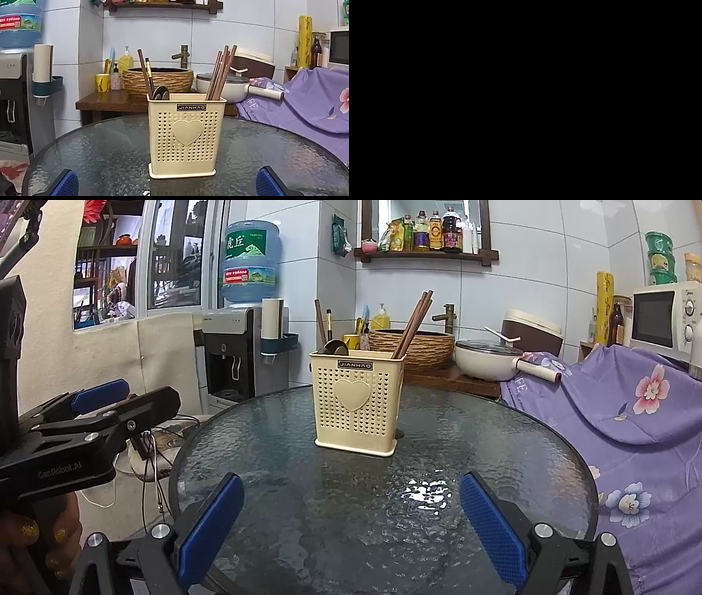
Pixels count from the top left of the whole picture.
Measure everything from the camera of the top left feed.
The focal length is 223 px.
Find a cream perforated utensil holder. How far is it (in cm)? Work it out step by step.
Position in the image: (185, 135)
Edge pixels: (149, 135), (219, 135)
Apparent span = 219 - 149 = 70 px
True span ≈ 13.2 cm
Depth = focal length · true span / apparent span = 223 · 13.2 / 70 = 42.1 cm
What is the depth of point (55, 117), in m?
1.130
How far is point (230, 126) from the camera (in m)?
0.751
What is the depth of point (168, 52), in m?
1.445
